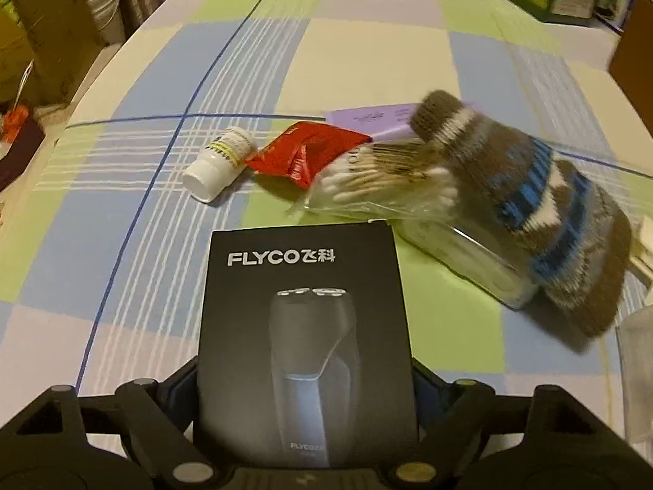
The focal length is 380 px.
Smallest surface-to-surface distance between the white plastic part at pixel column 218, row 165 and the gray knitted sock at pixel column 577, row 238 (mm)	101 mm
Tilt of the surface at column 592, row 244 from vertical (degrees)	74 deg
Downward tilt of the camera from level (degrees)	58 deg
